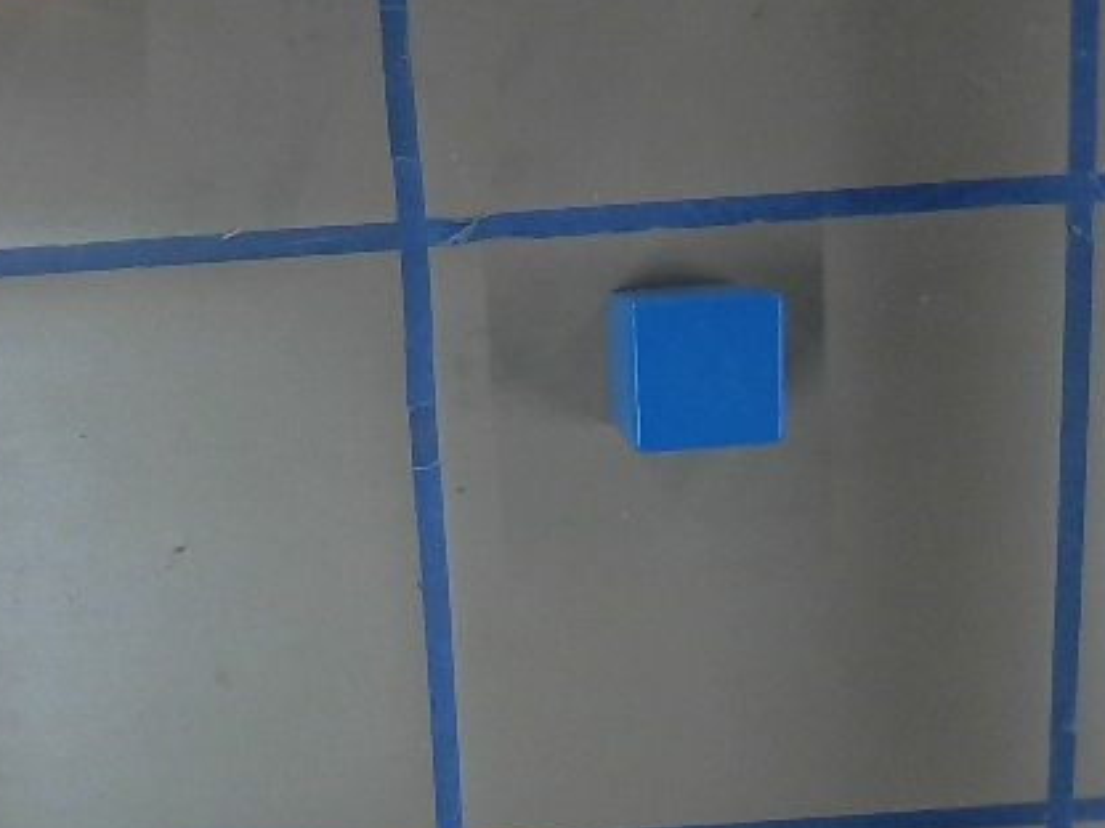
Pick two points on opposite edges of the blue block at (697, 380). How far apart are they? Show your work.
Real span: about 5.1 cm
Edges: (697, 287), (697, 447)
Span in the image = 447 - 287 = 160 px
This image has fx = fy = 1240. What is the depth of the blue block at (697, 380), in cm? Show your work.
Depth = focal length * real span / span in the image = 1240 * 5.1 / 160 = 39.5 cm
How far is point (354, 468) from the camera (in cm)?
45.1
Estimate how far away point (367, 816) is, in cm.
47.6
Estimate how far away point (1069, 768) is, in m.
0.474
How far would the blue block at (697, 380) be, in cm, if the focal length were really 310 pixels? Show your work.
Depth = focal length * real span / span in the image = 310 * 5.1 / 160 = 9.9 cm
